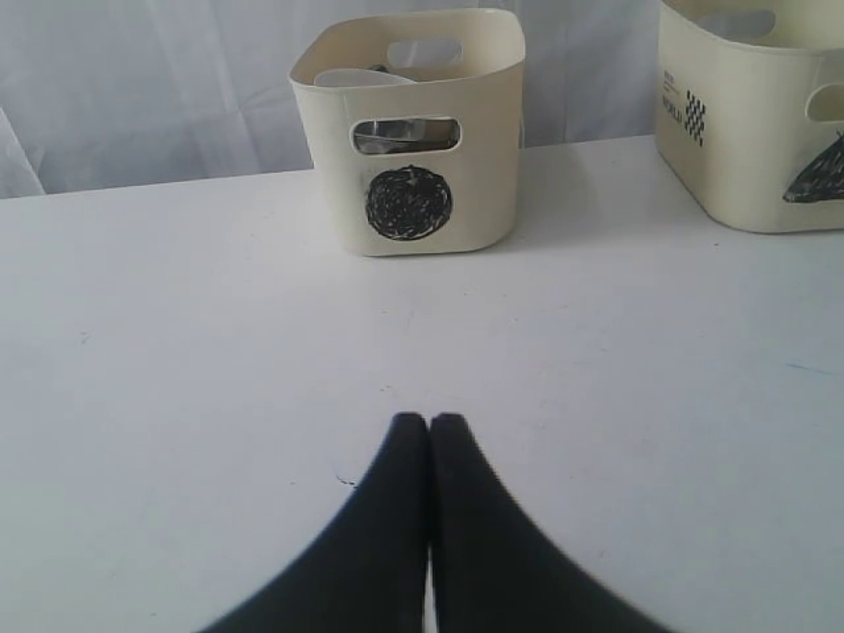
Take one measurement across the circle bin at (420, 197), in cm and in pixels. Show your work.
True size ~ 15.6 cm
Edges: (308, 138), (520, 127)
Size in pixels = sqrt((520 - 308)**2 + (138 - 127)**2) = 212 px
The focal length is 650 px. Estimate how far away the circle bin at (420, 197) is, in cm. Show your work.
Depth = focal length * true size / size in pixels = 650 * 15.6 / 212 = 47.8 cm
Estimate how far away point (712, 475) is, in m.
0.32
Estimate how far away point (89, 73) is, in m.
0.73
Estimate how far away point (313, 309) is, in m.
0.48
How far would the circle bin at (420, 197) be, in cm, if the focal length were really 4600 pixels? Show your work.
Depth = focal length * true size / size in pixels = 4600 * 15.6 / 212 = 338.5 cm
